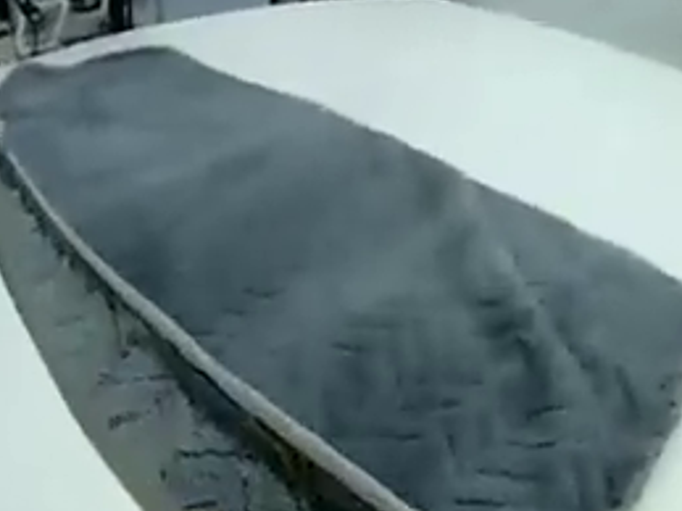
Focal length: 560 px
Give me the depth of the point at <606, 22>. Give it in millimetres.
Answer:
It's roughly 2377 millimetres from the lens.
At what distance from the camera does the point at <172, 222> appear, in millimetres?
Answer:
About 311 millimetres.
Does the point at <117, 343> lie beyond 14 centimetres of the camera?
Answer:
Yes.
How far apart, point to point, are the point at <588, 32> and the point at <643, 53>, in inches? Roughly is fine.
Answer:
The distance is about 12 inches.
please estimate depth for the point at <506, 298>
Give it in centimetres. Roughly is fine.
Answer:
The point at <506, 298> sits about 26 centimetres away.
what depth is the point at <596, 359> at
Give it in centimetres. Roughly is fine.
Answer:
22 centimetres, roughly.
